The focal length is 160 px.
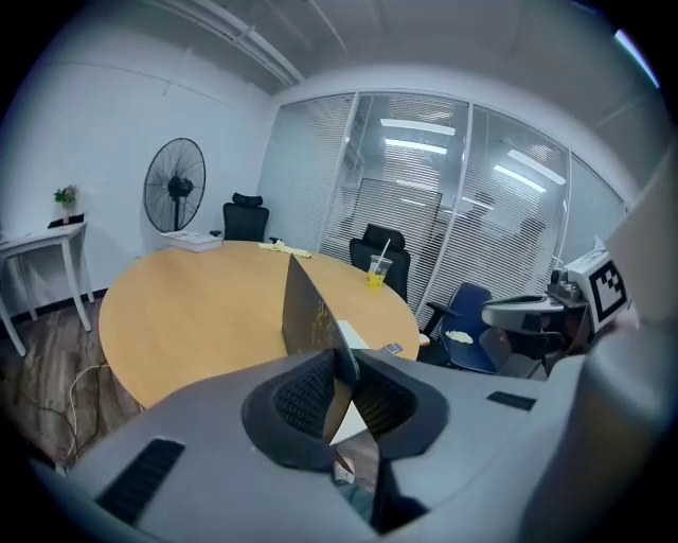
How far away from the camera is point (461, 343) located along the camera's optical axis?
0.87m

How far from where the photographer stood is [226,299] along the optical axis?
1.056 ft

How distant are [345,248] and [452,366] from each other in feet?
4.06

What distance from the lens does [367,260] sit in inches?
43.37

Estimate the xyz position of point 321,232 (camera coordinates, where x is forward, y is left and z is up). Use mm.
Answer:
(1536, 172, 366)

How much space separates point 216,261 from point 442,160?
64.70 inches

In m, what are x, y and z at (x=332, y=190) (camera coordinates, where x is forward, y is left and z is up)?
(1.422, 0.066, 0.758)

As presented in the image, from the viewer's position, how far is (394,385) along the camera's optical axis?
0.210ft

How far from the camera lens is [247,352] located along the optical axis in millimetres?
215

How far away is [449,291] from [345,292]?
1099 millimetres

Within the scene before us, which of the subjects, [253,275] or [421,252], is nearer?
[253,275]

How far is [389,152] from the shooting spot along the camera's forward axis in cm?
118.4

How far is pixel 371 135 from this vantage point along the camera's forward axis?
1.21 m

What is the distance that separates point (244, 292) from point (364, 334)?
31.8 centimetres

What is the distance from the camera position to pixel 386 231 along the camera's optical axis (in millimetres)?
1164

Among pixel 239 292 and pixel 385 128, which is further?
pixel 385 128

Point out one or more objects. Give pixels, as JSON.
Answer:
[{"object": "cover", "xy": [306, 310]}]
